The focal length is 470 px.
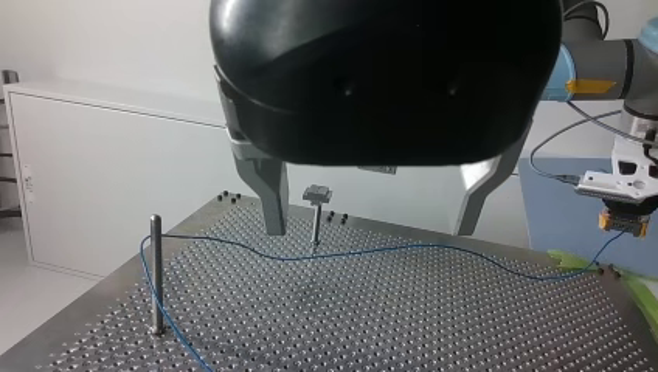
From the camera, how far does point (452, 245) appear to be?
92.3 cm

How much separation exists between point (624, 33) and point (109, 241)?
6.042 ft

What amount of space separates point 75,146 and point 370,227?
1.189m

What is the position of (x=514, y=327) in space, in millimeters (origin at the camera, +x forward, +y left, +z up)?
(689, -262, -185)

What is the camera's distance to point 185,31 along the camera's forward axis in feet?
5.475

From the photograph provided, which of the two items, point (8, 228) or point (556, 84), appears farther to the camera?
point (8, 228)

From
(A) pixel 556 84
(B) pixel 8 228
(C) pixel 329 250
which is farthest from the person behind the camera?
(B) pixel 8 228

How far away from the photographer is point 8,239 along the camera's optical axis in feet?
6.678

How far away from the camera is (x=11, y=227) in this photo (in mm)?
2130

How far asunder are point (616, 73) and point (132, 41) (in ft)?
5.371

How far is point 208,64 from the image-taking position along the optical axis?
1696 mm

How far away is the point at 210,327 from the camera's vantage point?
608 millimetres

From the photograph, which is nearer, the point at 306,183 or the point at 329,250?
the point at 329,250

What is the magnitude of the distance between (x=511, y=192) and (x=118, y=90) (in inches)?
55.21

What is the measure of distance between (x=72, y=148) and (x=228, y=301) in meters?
1.260

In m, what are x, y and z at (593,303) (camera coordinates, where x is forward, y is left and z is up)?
(0.784, -0.429, -0.170)

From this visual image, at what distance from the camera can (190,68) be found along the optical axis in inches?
67.61

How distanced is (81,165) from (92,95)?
0.800 feet

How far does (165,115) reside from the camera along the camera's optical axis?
1.514m

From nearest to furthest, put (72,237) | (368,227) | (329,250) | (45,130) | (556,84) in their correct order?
(556,84) → (329,250) → (368,227) → (45,130) → (72,237)

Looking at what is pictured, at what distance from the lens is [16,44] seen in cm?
183.3

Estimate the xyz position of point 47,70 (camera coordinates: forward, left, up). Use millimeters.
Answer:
(1848, 1122, 510)

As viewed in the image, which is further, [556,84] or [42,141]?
[42,141]
